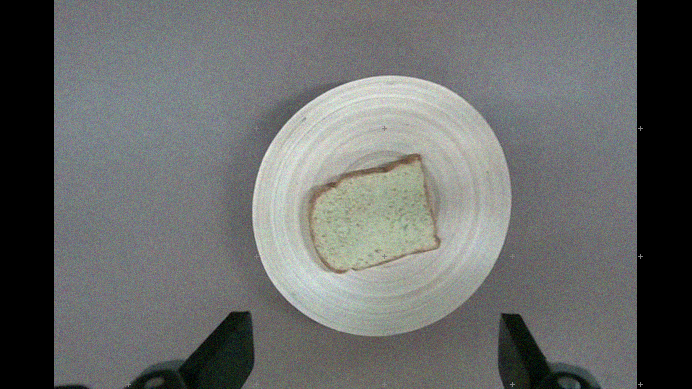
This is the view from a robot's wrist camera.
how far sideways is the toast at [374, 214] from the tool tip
2.2 centimeters to the left

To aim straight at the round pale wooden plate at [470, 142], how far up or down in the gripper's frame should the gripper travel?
7.7 centimeters up

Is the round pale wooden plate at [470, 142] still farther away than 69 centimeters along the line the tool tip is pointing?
No

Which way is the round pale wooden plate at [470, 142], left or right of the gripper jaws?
Right

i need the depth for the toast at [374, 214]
About 48.4 centimeters

